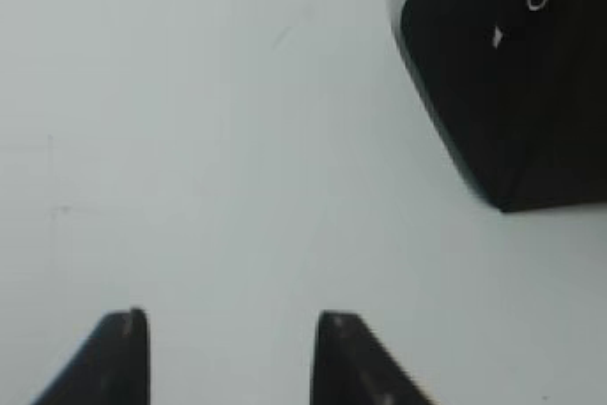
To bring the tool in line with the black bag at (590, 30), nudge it right.
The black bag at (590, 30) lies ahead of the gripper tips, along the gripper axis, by 28.2 centimeters.
